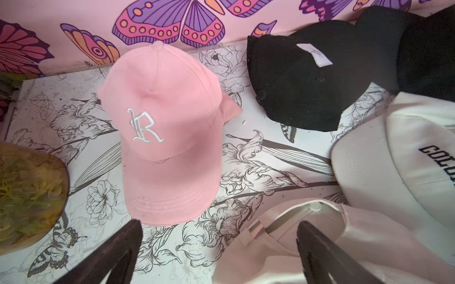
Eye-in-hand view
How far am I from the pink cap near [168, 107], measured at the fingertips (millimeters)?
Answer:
131 mm
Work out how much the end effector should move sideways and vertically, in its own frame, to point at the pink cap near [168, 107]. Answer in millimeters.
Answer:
left: 57 mm, up: 37 mm
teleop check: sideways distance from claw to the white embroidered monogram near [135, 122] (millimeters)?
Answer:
left: 96 mm
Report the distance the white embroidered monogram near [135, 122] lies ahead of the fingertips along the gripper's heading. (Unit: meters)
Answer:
0.107 m
